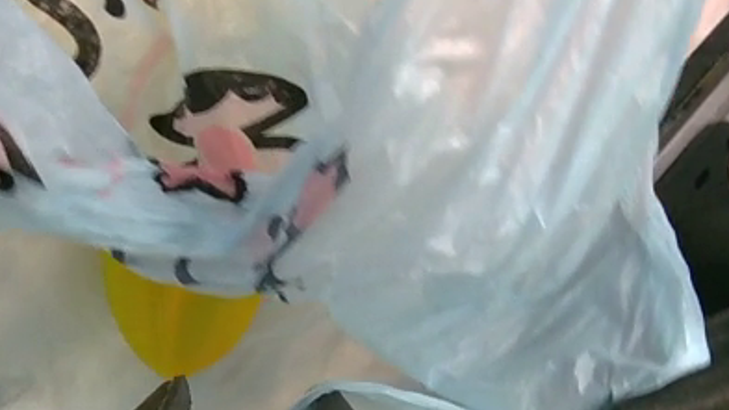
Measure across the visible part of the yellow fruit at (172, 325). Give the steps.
Real size ≈ 4.5 cm
Opposite edges: (109, 308), (238, 343)
Size in the image = √((238 - 109)² + (343 - 308)²) = 134 px
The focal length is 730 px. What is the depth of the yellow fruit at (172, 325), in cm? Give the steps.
Depth = focal length · real size / size in the image = 730 · 4.5 / 134 = 24.5 cm
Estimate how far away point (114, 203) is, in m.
0.13
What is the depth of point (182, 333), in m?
0.24
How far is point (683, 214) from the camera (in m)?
0.39
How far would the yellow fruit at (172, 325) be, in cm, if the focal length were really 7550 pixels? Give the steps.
Depth = focal length · real size / size in the image = 7550 · 4.5 / 134 = 253.5 cm
